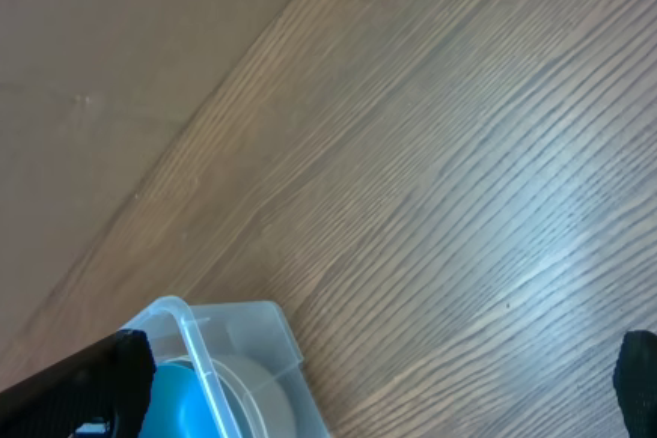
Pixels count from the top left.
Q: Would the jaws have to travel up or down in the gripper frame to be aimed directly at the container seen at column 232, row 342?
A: Move down.
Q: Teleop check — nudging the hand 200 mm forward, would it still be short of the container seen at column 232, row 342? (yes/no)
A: Yes
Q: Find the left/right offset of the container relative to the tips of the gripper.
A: Approximately 138 mm left.
